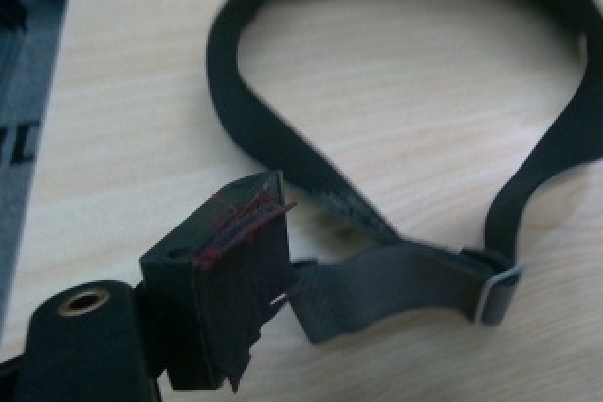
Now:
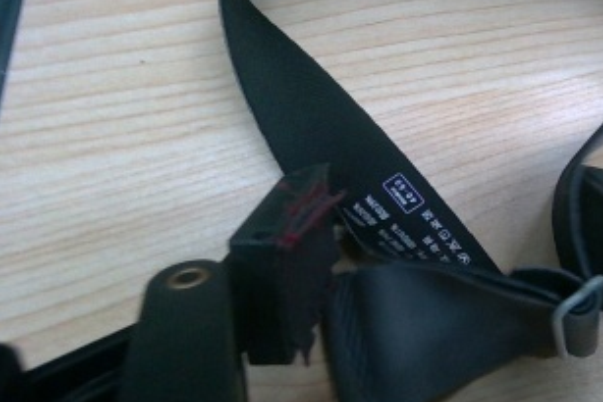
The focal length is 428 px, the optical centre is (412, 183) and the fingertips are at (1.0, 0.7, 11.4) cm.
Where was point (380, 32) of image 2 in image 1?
[345, 84]
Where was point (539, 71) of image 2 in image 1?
[472, 111]
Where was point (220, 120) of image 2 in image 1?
[217, 156]
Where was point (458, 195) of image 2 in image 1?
[407, 207]
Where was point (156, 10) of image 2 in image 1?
[164, 71]
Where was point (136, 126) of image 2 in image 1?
[149, 162]
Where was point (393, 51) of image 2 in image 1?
[356, 99]
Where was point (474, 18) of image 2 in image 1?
[420, 72]
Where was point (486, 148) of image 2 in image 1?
[430, 170]
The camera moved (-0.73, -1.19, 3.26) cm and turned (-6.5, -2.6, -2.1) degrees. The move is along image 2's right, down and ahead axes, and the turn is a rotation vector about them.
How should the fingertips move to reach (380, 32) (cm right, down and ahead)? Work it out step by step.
In image 1: (345, 84)
Lens distortion: small, but the point shifts too little to triangulate reliably
Depth ≈ 14.1 cm
Right of the camera = (x - centre x) · depth / focal length = (380 - 412) · 14.1 / 428 = -1.1 cm
Down from the camera = (y - centre y) · depth / focal length = (32 - 183) · 14.1 / 428 = -5.0 cm
From the fingertips = (right, down, depth) - fingertips = (-1.1, -5.0, 14.1) - (1.0, 0.7, 11.4) = (-2.1, -5.7, 2.7) cm
Between the fingers? no
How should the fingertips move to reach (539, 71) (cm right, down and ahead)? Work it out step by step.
In image 1: (472, 111)
Lens distortion: small
Corrected for the turn = (472, 111) rotated by (6.5, 2.6, 2.1) degrees = (497, 62)
Shift in x = 497 - 539 = -42 px
Pixels from centre = 497 - 412 = 85 px
Depth = (focal length · move right - pixels from centre · move ahead) / shift = (428 · (-0.73) - 85 · 3.26) / (-42) = (-312.44 - 277.1) / (-42) = -589.54 / (-42) = 14.0 cm
Right of the camera = (x - centre x) · depth / focal length = (539 - 412) · 14.0 / 428 = 4.2 cm
Down from the camera = (y - centre y) · depth / focal length = (71 - 183) · 14.0 / 428 = -3.7 cm
From the fingertips = (right, down, depth) - fingertips = (4.2, -3.7, 14.0) - (1.0, 0.7, 11.4) = (3.2, -4.4, 2.6) cm
Between the fingers? no
